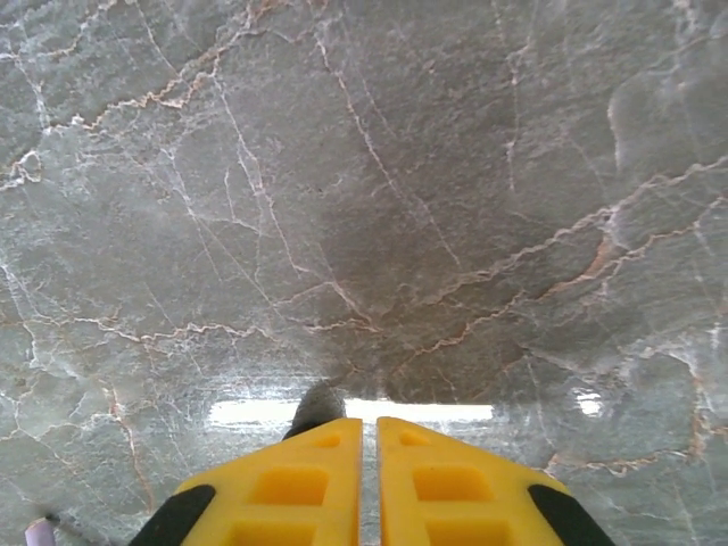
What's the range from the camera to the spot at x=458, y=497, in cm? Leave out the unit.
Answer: 7.1
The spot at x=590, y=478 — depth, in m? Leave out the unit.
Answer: 0.102
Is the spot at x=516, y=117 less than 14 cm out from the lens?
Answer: Yes
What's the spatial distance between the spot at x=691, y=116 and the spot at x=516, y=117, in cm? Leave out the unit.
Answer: 2.9
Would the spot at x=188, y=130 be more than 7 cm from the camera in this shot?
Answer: Yes
